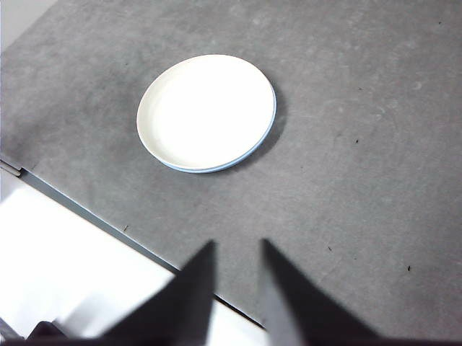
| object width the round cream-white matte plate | 20 cm. |
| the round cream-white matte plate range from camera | 49 cm. |
